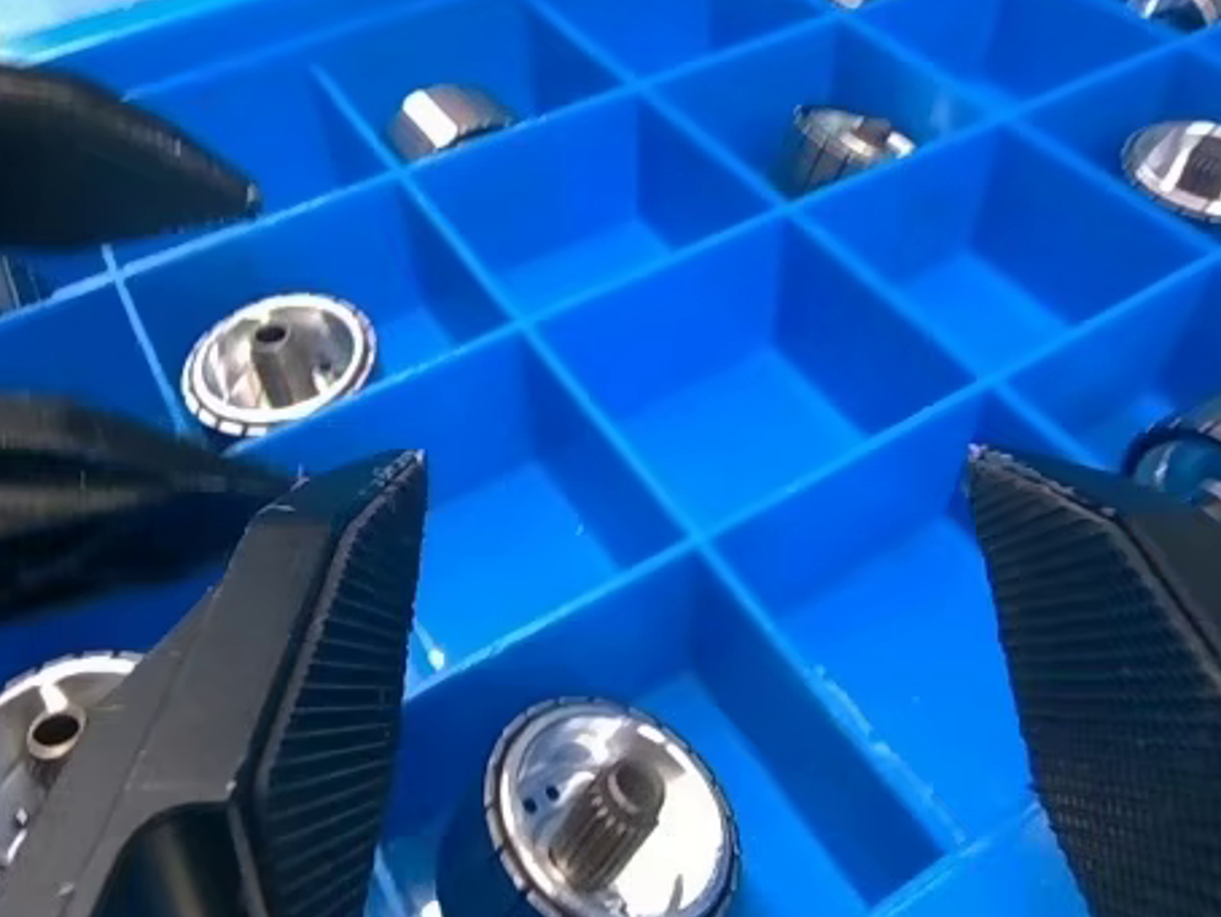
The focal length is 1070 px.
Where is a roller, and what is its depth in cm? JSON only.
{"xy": [614, 821], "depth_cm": 12.8}
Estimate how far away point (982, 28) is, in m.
0.252
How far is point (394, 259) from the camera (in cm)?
20.9
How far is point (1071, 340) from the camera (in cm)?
16.9
